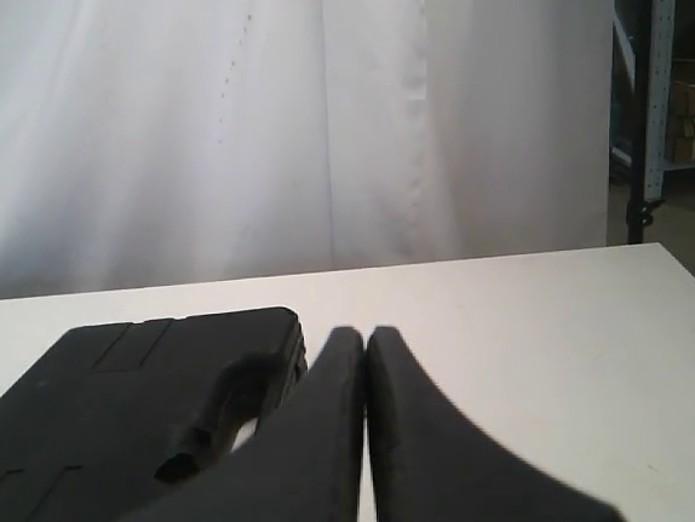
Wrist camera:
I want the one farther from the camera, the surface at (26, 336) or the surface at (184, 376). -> The surface at (26, 336).
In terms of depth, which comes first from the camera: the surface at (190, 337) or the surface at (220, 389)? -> The surface at (220, 389).
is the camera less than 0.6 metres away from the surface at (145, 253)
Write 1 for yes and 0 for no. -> 0
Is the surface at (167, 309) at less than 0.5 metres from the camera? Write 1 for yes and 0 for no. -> 0
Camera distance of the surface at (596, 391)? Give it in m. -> 0.478 metres.
